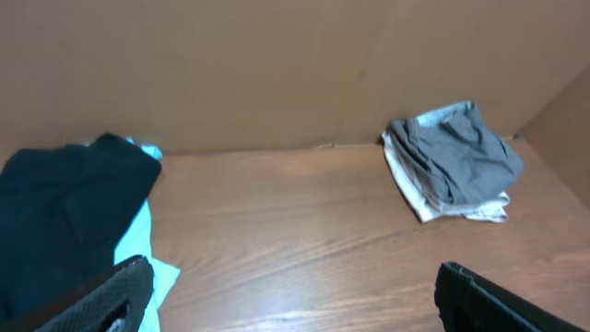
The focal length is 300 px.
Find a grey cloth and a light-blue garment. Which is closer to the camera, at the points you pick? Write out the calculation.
Grey cloth: at (467, 166), depth ≈ 74.4 cm
Light-blue garment: at (134, 244), depth ≈ 53.2 cm
Compare the depths: 53.2 < 74.4
Closer: light-blue garment
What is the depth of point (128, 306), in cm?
8.3
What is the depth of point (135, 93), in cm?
54.0
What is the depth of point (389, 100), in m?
0.742
